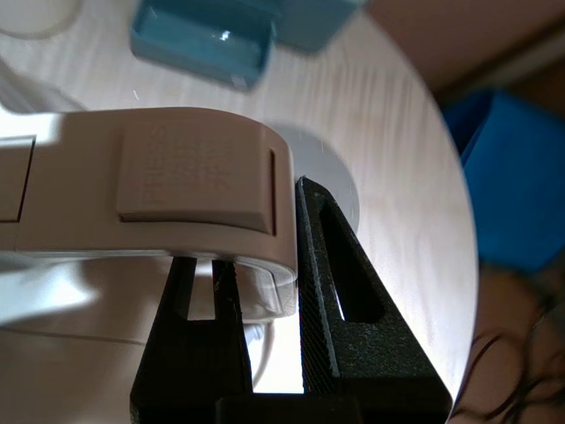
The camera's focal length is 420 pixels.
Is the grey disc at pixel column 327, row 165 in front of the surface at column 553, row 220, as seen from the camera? yes
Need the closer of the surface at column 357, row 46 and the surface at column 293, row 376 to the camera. The surface at column 293, row 376 is the nearer one.
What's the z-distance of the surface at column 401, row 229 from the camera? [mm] Looks like 410 mm.
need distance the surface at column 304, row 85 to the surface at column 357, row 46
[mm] ~82 mm
